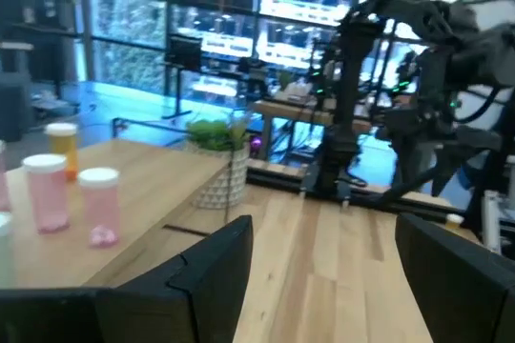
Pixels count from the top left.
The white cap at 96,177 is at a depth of 23 centimeters.
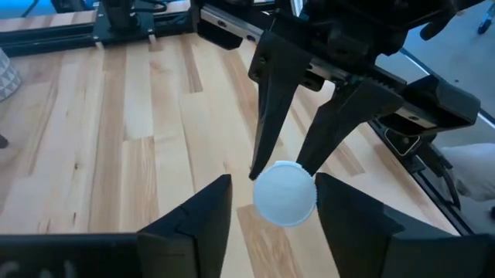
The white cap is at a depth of 11 centimeters.
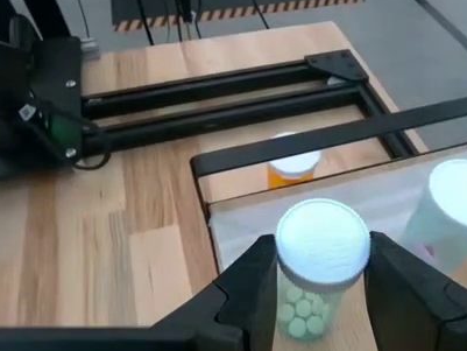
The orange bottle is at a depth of 30 centimeters.
